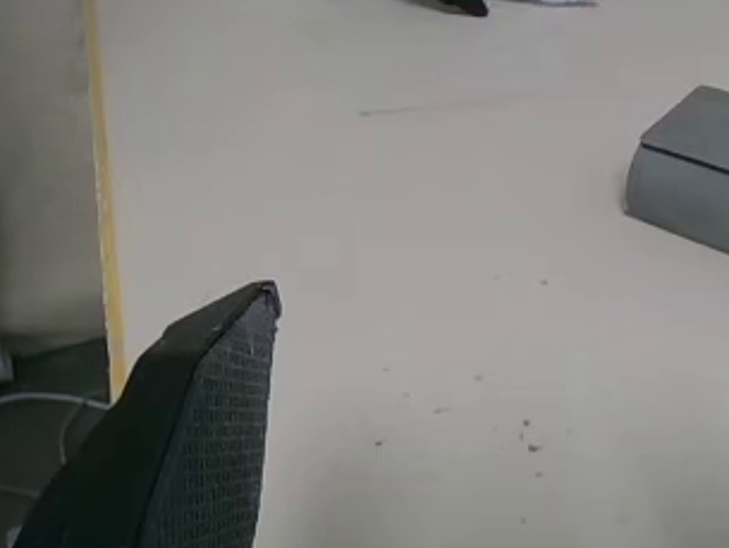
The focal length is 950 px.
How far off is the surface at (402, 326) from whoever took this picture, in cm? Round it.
The depth is 28 cm.

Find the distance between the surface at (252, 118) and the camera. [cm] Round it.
Depth: 38 cm.

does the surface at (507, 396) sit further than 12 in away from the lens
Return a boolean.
False

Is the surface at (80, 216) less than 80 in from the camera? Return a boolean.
True

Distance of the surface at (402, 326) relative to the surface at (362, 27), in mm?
I'd say 208 mm.

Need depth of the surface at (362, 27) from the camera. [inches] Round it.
Roughly 17 in from the viewpoint.

